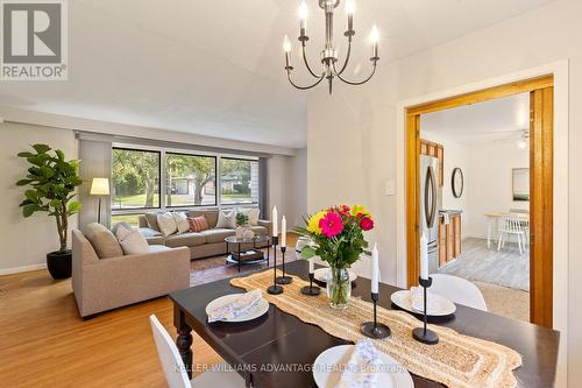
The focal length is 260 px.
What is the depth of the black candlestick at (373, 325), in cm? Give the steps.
Endpoints: (371, 293), (386, 337)
Physical size ≈ 18.0 cm
Size in the image = √((386 - 371)² + (337 - 293)²) = 46 px
Depth = focal length · physical size / size in the image = 260 · 18.0 / 46 = 101.7 cm
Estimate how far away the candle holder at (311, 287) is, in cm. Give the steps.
Endpoints: (310, 272), (311, 296)
Physical size ≈ 12.3 cm
Size in the image = √((311 - 310)² + (296 - 272)²) = 24 px
Depth = focal length · physical size / size in the image = 260 · 12.3 / 24 = 133.2 cm
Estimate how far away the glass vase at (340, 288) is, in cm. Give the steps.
Endpoints: (341, 268), (338, 309)
Physical size ≈ 18.6 cm
Size in the image = √((341 - 338)² + (309 - 268)²) = 41 px
Depth = focal length · physical size / size in the image = 260 · 18.6 / 41 = 118.0 cm
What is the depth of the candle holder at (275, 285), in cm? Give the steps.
Endpoints: (274, 236), (274, 295)
Physical size ≈ 32.0 cm
Size in the image = 295 - 236 = 59 px
Depth = focal length · physical size / size in the image = 260 · 32.0 / 59 = 141.0 cm
